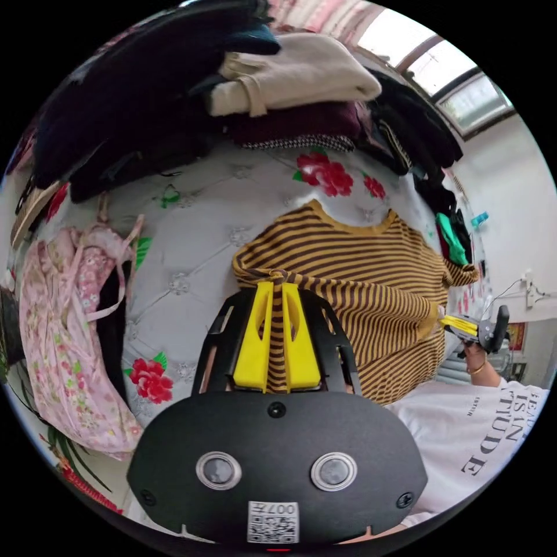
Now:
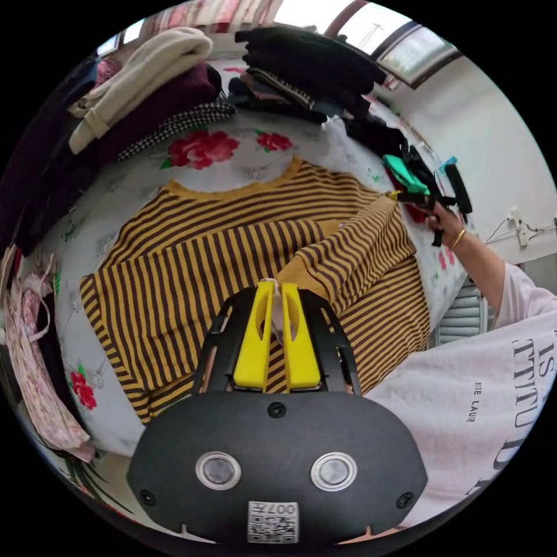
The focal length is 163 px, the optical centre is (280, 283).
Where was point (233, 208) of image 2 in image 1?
[357, 243]
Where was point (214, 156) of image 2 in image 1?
[337, 187]
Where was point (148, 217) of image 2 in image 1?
[293, 226]
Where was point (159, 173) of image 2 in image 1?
[293, 182]
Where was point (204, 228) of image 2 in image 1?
[337, 253]
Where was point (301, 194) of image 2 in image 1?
[392, 242]
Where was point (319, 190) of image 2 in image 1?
[402, 241]
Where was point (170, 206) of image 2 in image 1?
[314, 224]
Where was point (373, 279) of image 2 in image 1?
[421, 315]
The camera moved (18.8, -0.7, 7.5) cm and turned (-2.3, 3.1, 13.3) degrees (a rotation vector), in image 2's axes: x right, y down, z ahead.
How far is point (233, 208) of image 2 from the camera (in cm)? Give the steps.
Match in image 1: (357, 243)
Lens distortion: too large to triangulate
Depth by eye ≈ 23.2 cm
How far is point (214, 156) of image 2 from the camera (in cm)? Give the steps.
Match in image 1: (337, 187)
Lens distortion: too large to triangulate
Depth by eye ≈ 24.7 cm
